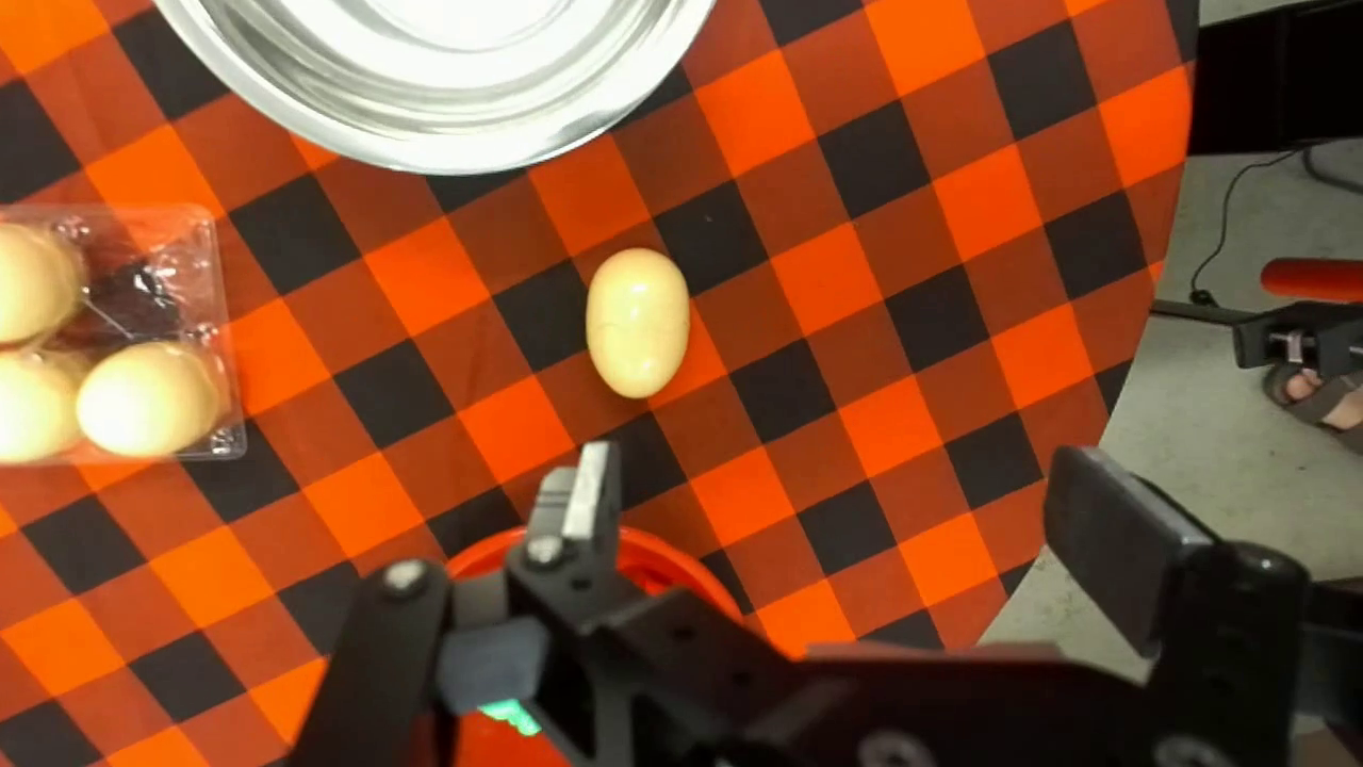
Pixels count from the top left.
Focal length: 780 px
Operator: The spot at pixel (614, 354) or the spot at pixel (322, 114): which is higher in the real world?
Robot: the spot at pixel (322, 114)
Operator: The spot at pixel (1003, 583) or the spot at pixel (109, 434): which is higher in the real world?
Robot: the spot at pixel (109, 434)
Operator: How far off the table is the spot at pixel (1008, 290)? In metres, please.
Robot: approximately 0.000 m
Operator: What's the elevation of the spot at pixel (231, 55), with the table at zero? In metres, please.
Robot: approximately 0.083 m
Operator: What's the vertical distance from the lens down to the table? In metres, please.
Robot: approximately 0.356 m
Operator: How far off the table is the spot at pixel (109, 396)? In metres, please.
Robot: approximately 0.062 m
